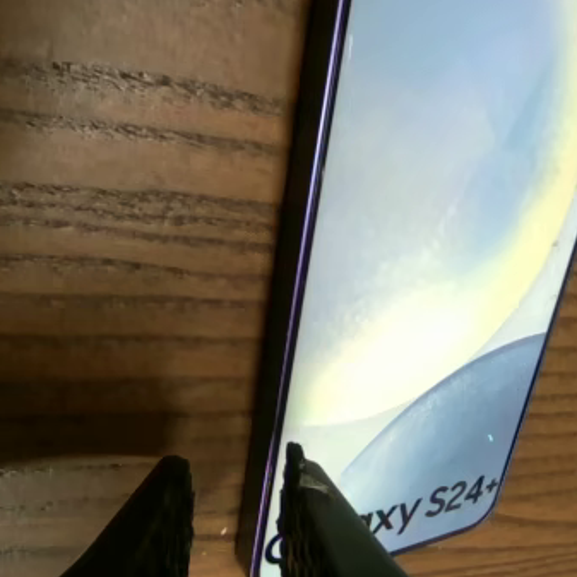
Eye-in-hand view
The phone at pixel (468, 72): left or right of the hand?
Options: left | right
right
Along the viewing direction, how far away is the phone at pixel (468, 72)?
Options: 96 mm | 168 mm
96 mm
quick one: wrist camera frame, up or down for the fingers to point at the phone at pixel (468, 72)
Options: down | up
up
